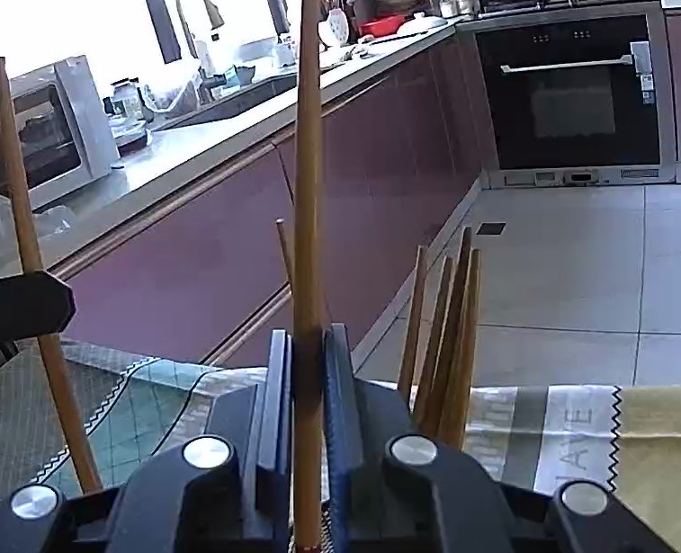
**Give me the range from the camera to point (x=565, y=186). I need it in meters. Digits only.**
2.356

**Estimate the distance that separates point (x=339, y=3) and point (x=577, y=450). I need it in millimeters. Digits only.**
2374

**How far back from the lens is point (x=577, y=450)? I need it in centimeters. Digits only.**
33.0

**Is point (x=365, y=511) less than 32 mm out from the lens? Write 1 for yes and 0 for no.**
0

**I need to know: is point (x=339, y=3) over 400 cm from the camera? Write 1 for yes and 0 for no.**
0

